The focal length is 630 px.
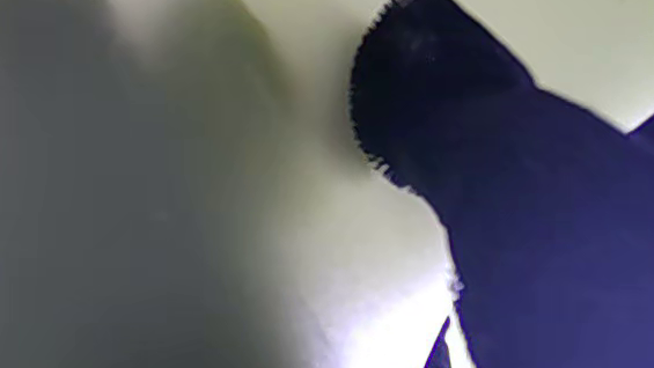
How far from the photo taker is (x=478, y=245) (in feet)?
0.228

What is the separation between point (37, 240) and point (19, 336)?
1.1cm

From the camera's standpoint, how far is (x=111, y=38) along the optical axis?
7.5cm

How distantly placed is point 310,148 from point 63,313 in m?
0.043

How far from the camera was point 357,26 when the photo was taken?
10.2 cm

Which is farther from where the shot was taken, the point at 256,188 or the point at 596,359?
the point at 256,188

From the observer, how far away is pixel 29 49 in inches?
2.70

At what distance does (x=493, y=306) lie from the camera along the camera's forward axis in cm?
6.6

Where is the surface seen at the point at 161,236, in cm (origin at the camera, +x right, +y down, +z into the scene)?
(-2.2, 0.7, 8.3)

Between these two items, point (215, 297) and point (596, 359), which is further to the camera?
point (215, 297)

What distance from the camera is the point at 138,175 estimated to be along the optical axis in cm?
8.0

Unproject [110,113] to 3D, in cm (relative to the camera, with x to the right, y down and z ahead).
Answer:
(-2.7, -0.9, 7.6)

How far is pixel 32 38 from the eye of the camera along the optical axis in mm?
69

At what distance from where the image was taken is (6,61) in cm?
6.7

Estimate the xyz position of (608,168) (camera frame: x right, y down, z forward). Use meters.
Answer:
(0.026, -0.002, 0.066)

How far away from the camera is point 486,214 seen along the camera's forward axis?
0.229ft

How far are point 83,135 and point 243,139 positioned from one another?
0.078ft

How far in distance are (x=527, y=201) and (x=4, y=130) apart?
5.7cm

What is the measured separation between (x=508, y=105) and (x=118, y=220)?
0.159 ft

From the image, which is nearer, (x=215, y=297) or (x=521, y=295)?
(x=521, y=295)

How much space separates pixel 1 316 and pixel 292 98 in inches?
1.94
